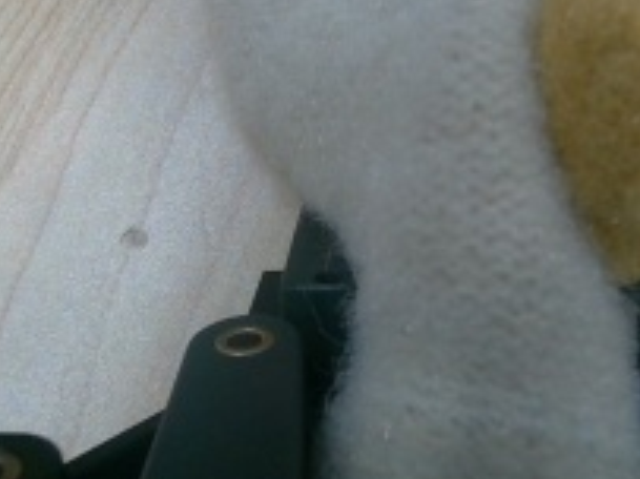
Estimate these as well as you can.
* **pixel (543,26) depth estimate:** 2.6 inches
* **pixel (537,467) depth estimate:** 2.5 inches
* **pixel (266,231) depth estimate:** 4.6 inches
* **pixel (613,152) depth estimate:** 2.6 inches
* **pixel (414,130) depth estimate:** 2.8 inches
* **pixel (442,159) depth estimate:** 2.7 inches
